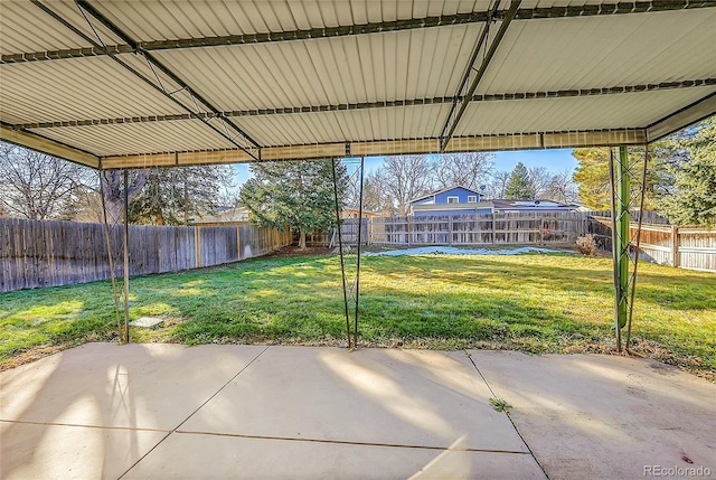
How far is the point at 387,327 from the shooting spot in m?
3.90

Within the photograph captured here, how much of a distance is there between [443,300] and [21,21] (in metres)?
5.13

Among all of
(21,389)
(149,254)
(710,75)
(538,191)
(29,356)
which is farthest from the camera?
(538,191)

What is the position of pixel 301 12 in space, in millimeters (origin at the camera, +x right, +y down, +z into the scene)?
(-283, -1138, 1552)

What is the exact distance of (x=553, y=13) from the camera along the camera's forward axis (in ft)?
5.02

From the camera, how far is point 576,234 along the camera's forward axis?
11500 mm

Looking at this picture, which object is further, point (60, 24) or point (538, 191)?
point (538, 191)

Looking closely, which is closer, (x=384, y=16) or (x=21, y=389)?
(x=384, y=16)

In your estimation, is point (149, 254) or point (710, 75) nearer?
point (710, 75)

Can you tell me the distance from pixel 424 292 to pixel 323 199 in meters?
7.10

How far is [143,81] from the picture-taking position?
215cm

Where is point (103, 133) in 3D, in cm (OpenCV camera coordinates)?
(-253, -106, 307)

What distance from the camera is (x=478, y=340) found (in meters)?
3.45

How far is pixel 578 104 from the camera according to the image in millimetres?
2549

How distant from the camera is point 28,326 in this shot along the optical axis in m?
3.93

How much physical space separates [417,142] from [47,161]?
41.7 ft

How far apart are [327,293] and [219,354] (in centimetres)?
268

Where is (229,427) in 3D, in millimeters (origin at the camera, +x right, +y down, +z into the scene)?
(-829, 1217, 2004)

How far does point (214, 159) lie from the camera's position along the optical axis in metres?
3.72

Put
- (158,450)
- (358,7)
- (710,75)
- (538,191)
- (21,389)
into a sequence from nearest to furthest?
(358,7) < (158,450) < (710,75) < (21,389) < (538,191)

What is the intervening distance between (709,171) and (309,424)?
9.47 m

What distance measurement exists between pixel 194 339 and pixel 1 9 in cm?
308

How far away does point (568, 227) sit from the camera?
11.6m
